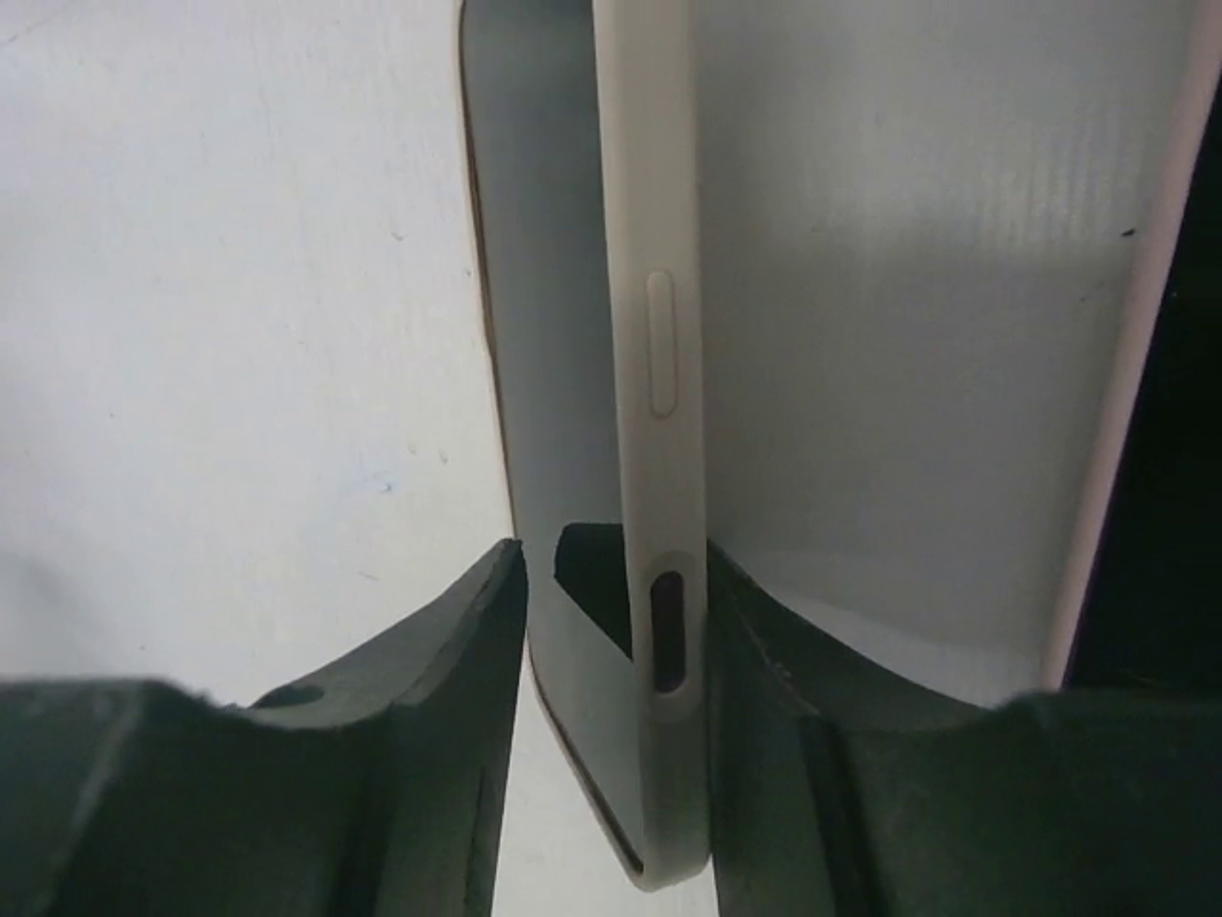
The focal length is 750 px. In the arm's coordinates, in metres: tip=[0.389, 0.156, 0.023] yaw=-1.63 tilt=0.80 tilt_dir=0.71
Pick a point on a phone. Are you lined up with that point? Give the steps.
Phone: at (579, 90)
Spot straight below the gripper: (606, 556)
Gap right in the image ≈ 0.007 m (as if seen from straight overhead; perspective puts the point's pixel left of the landing spot)
Gap up in the image ≈ 0.082 m
Image right, in the arm's axes = (cos(yaw), sin(yaw)) = (cos(-1.63), sin(-1.63)) = (-0.059, -0.998)
Image up, in the arm's axes = (-sin(yaw), cos(yaw)) = (0.998, -0.059)
Move = gap right × image right + gap up × image up = 0.007 × (-0.059, -0.998) + 0.082 × (0.998, -0.059) = (0.081, -0.012) m
Target = tip + move = (0.389, 0.156) + (0.081, -0.012) = (0.470, 0.144) m
Length of the move = √(0.081² + (-0.012)²) = 0.082 m
Lined up (within 0.02 m)? 0.082 ≥ 0.02, so no
